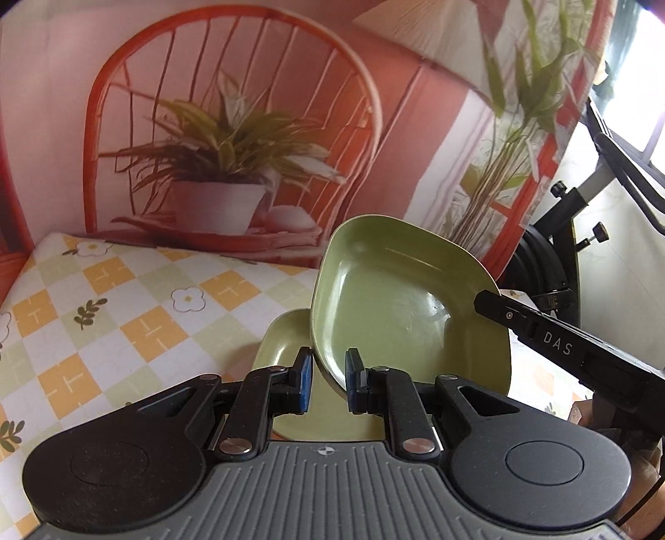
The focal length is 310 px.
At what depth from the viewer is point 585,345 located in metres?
0.11

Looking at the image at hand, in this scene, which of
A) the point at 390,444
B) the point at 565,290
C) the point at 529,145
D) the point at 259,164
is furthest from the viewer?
the point at 565,290

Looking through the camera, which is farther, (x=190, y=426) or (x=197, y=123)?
(x=197, y=123)

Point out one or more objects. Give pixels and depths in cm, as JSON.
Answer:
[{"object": "green square plate", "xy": [395, 299], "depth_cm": 21.1}, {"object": "black exercise machine", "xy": [567, 259], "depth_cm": 66.8}]

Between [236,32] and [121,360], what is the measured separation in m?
0.36

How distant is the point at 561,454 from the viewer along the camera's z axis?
4.5 cm

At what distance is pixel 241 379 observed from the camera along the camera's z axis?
284 millimetres

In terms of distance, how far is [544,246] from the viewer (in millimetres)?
720

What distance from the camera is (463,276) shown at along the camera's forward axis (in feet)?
0.75

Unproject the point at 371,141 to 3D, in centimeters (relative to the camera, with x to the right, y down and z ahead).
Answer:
(6.6, -20.6, 42.2)

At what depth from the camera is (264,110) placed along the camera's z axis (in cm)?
34.4

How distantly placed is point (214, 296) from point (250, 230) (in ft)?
0.53

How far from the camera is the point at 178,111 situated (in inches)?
11.81

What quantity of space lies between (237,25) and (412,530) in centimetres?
39.0

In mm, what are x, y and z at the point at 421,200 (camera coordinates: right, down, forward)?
(176, -149, 545)

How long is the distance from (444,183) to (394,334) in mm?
436

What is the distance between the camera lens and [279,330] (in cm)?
29.0

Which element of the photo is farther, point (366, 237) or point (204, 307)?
point (204, 307)
